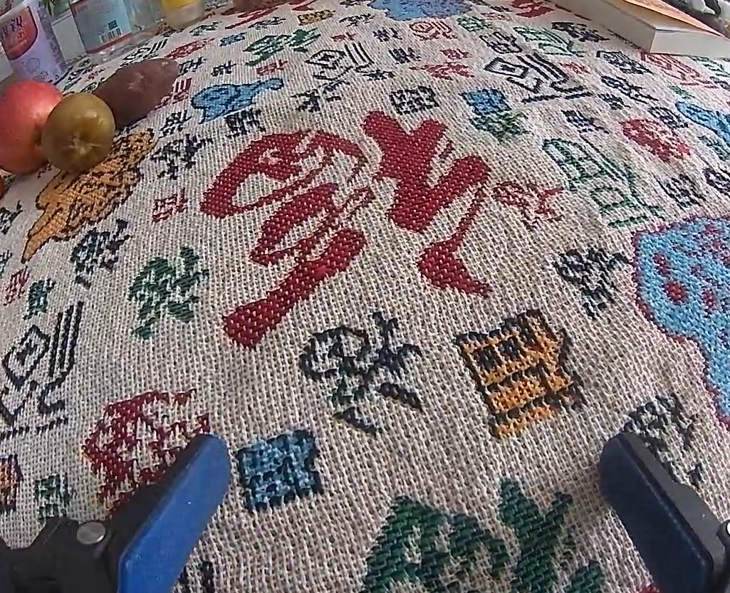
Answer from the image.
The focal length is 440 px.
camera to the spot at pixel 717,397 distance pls Close to 10.3 cm.
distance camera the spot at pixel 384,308 Close to 13.9 cm.
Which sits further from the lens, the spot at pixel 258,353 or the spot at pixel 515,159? I'd go with the spot at pixel 515,159.
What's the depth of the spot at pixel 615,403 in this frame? It's 11.0 cm away.
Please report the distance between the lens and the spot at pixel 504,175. Somewhere near 17.3 cm.
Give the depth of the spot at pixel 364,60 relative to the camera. The camera is 25.6 cm from the spot at pixel 364,60.
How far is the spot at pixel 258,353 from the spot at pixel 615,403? approx 11.0 cm
